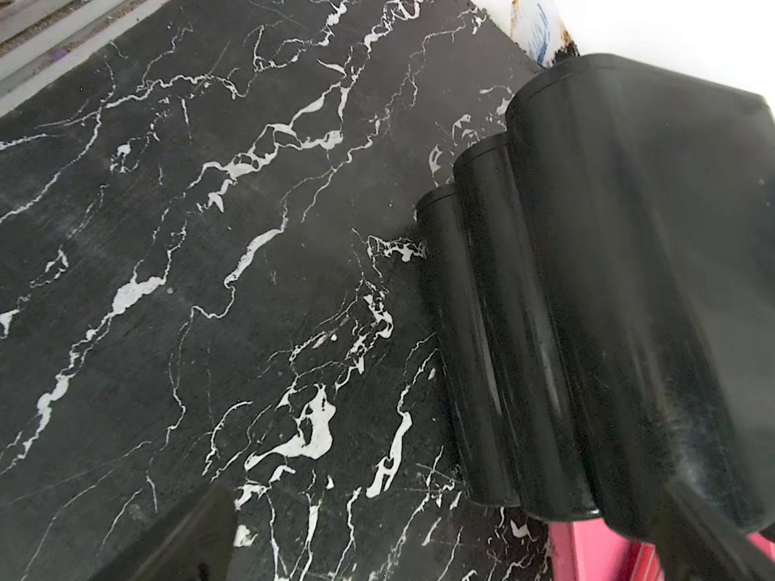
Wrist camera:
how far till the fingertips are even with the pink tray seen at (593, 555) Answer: 0.08m
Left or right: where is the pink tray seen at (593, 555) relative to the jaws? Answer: right
